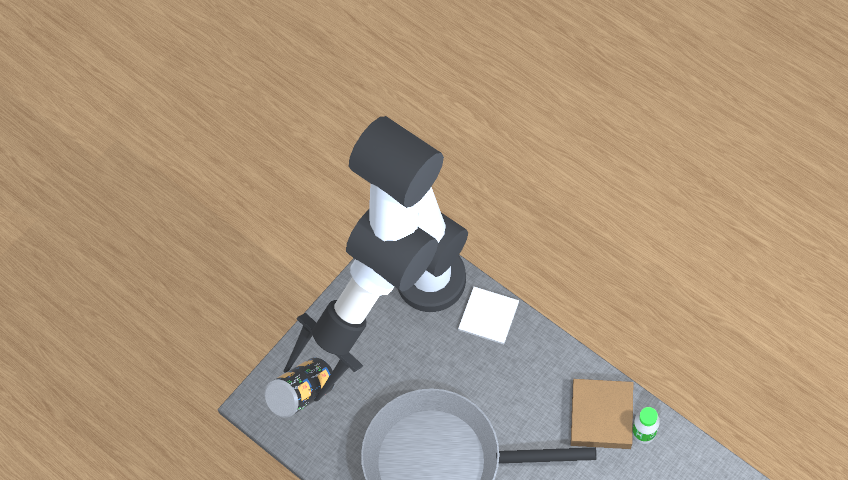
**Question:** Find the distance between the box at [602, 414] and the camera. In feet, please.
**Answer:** 8.9 feet

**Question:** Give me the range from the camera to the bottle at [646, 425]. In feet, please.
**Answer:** 8.7 feet

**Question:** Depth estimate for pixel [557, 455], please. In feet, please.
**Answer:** 8.7 feet

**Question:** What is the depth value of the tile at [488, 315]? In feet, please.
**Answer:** 9.2 feet

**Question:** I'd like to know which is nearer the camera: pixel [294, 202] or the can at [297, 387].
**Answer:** the can at [297, 387]

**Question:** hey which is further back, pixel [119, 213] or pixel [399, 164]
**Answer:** pixel [119, 213]

